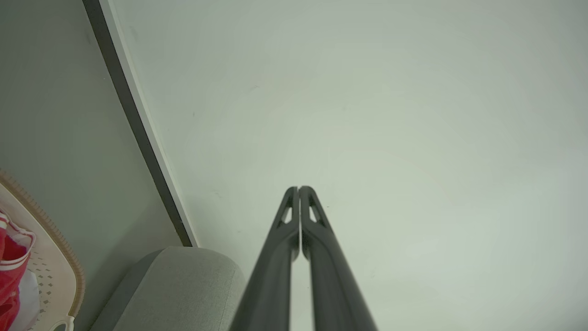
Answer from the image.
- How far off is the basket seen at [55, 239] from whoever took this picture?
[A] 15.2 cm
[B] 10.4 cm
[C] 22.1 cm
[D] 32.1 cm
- [D]
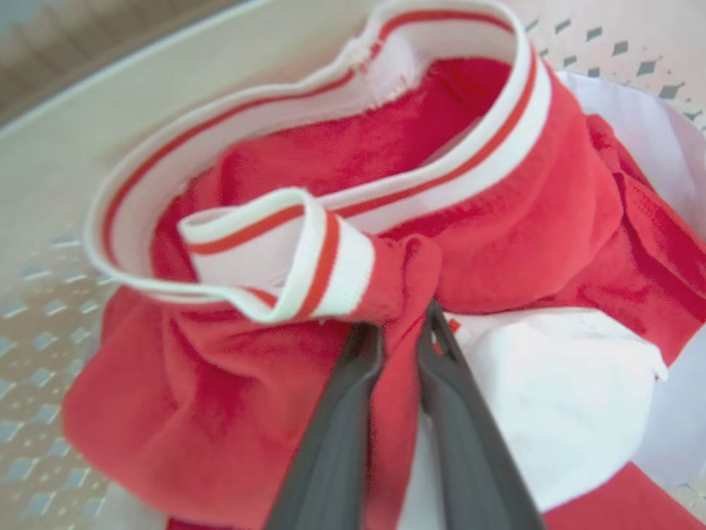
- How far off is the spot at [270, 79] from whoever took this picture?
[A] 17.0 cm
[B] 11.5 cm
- [B]
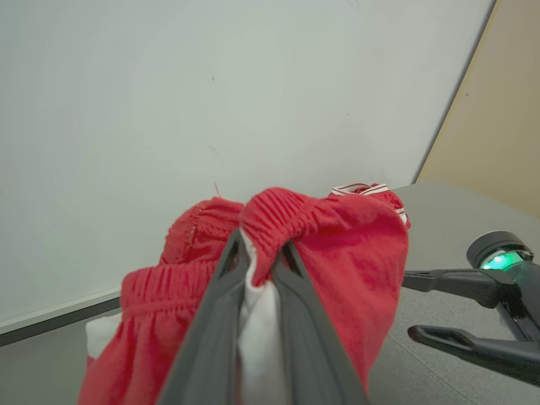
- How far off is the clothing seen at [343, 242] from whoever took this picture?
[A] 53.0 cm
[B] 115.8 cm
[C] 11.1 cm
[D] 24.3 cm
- [C]
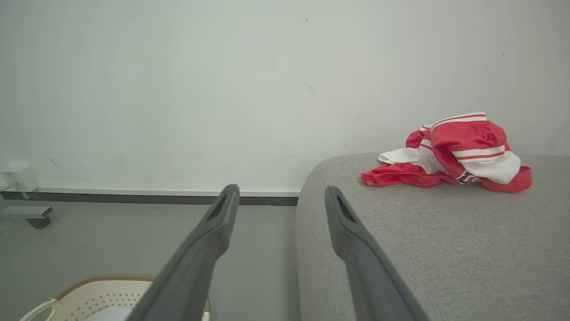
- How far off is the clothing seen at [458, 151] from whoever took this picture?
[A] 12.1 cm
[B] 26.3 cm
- [B]
